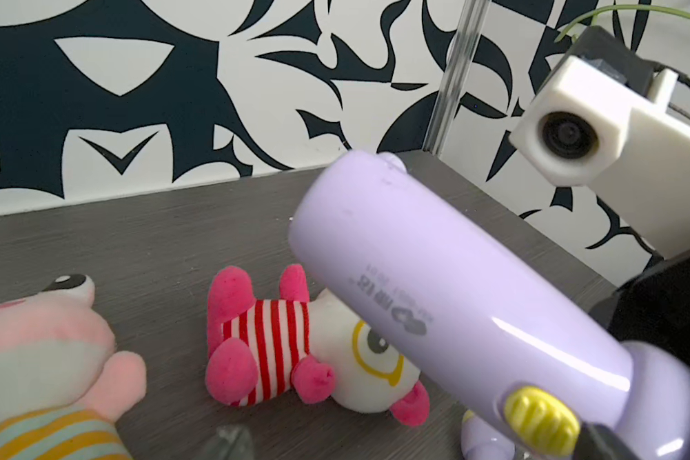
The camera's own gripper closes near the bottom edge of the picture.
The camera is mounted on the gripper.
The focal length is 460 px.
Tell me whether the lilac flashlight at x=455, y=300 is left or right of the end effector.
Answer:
right
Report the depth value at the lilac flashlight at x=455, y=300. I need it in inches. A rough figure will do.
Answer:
4 inches
